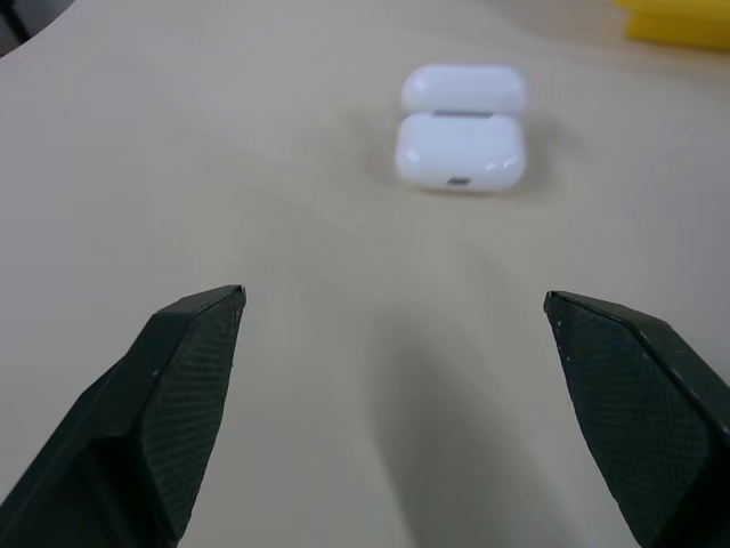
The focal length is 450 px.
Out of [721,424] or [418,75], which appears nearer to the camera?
[721,424]

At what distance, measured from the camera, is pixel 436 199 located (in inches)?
7.43

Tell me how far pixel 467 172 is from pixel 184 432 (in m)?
0.14

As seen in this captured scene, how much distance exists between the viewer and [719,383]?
62 millimetres

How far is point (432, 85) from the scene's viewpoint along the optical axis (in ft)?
0.62

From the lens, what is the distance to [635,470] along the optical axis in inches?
2.68

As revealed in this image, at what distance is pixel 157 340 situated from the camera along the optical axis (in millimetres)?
68

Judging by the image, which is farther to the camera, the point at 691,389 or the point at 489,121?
the point at 489,121

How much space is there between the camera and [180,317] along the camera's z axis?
2.87 inches

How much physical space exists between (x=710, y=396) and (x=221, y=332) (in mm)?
79

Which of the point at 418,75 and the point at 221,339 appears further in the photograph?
the point at 418,75

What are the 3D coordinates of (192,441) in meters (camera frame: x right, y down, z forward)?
(-0.027, 0.026, 0.071)

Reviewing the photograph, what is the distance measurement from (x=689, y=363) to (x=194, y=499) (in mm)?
79

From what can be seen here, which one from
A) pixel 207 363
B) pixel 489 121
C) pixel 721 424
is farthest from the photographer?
pixel 489 121

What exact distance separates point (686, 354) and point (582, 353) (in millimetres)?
21

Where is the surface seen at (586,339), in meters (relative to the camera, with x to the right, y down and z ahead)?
(0.042, 0.012, 0.084)

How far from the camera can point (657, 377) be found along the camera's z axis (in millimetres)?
65

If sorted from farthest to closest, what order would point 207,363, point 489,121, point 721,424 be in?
point 489,121 → point 207,363 → point 721,424

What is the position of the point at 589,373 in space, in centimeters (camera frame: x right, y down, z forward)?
(4.2, 1.9, 8.3)

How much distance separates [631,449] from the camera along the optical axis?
0.228ft

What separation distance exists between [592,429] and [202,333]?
0.235 ft

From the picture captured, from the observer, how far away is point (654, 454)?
0.212 ft
